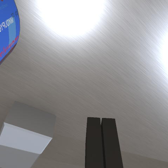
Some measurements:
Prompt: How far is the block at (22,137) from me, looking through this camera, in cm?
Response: around 12.5 centimetres

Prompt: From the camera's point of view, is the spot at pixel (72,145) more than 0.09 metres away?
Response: yes

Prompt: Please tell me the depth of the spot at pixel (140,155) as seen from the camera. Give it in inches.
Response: around 7.6 inches

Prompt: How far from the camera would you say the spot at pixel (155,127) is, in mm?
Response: around 162 millimetres

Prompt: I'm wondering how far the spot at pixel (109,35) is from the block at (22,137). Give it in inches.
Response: around 4.0 inches

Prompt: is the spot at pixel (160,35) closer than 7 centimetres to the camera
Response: no

